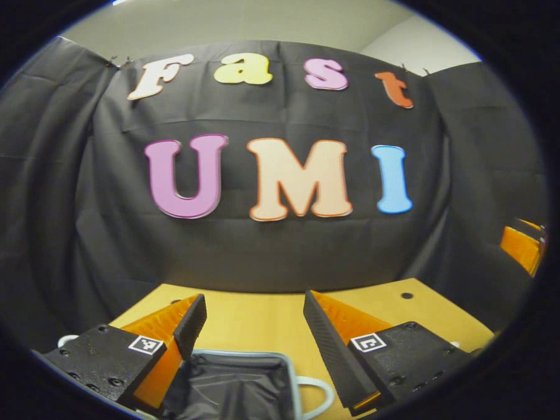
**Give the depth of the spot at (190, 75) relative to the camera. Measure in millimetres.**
Approx. 552 millimetres

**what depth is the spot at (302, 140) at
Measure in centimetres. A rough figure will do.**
Approx. 61 centimetres

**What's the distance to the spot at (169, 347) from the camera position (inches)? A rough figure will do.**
Approx. 2 inches

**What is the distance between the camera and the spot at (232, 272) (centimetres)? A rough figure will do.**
Approx. 64 centimetres

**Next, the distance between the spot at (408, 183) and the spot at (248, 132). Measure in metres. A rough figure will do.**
Approx. 0.63 metres

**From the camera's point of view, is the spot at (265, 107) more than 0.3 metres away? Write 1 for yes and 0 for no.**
1

